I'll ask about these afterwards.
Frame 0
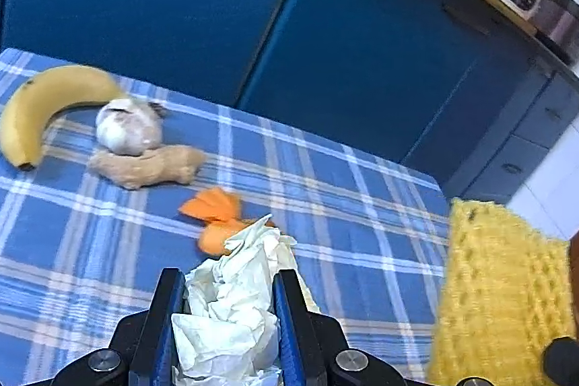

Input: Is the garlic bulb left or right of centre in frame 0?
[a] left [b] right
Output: [a] left
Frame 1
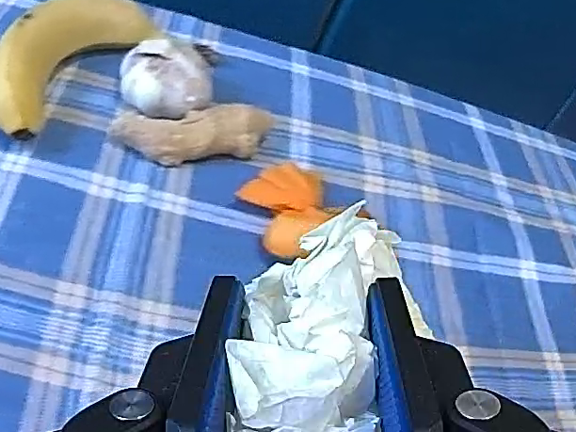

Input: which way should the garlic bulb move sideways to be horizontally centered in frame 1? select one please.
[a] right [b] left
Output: [a] right
